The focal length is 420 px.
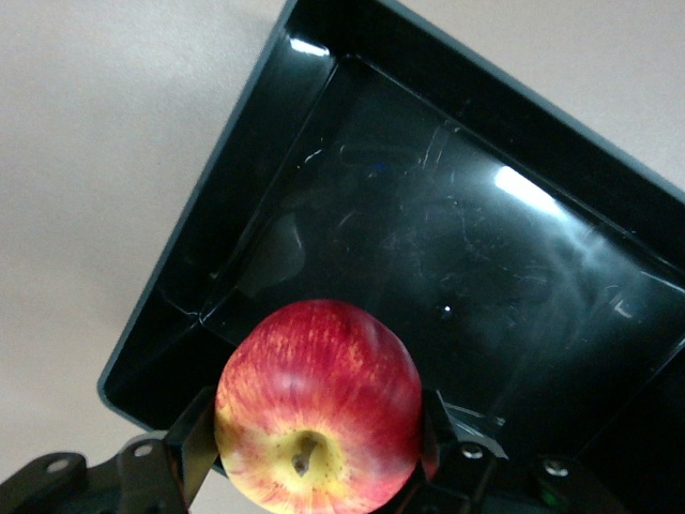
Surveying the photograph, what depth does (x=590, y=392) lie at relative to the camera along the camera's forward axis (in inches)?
11.77

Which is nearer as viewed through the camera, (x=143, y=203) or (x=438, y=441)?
(x=438, y=441)

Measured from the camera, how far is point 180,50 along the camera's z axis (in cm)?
27.0

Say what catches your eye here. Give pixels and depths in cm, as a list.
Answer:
- apple (319, 402): 12.3 cm

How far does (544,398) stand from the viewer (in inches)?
11.96

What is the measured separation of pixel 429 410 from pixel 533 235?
181mm

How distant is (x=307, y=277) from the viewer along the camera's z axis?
0.981 ft

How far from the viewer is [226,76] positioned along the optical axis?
0.271m

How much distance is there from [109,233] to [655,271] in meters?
0.385

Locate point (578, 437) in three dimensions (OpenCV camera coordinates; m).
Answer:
(0.174, 0.132, 0.309)

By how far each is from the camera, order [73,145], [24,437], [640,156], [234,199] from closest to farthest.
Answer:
[234,199] → [640,156] → [73,145] → [24,437]

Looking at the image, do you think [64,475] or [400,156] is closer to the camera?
[64,475]

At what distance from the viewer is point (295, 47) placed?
191 millimetres

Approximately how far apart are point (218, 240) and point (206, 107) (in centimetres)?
9.5

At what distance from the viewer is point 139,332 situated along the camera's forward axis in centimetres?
22.4

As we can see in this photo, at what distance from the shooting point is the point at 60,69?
0.281 meters

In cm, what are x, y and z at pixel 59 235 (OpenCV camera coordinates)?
(-21.8, -2.0, 31.2)

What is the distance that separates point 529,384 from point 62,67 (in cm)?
39.7
